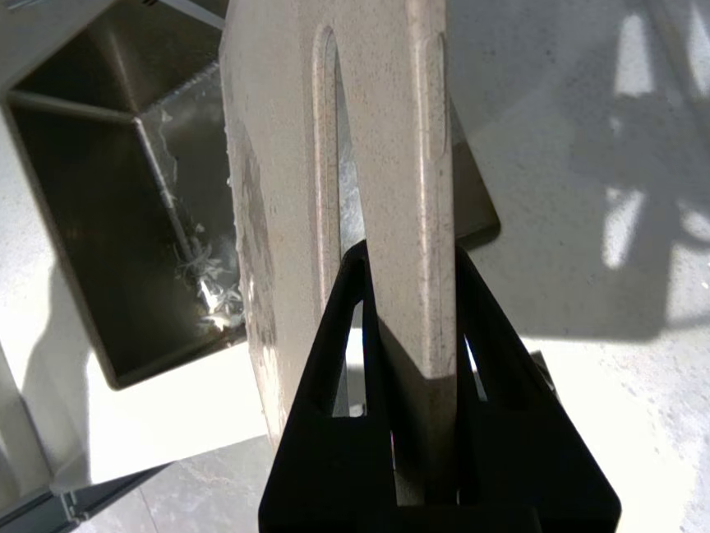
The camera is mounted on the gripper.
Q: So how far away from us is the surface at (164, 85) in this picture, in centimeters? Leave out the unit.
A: 78.6
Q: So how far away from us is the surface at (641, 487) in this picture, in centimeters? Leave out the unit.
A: 43.3
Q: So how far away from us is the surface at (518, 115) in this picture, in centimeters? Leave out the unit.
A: 43.5
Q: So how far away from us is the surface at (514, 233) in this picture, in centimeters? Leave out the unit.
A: 44.8
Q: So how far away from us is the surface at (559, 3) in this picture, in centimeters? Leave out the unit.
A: 41.3
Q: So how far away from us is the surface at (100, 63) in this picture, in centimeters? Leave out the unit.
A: 68.0
